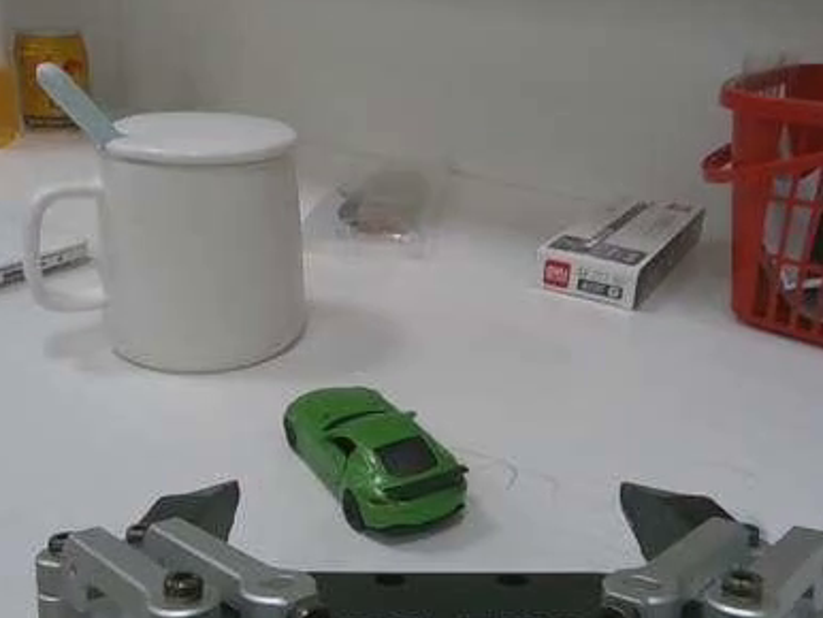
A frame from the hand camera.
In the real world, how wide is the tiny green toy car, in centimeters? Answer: 3.5
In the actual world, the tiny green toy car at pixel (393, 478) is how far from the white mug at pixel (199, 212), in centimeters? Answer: 14.2
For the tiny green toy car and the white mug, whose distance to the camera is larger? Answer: white mug
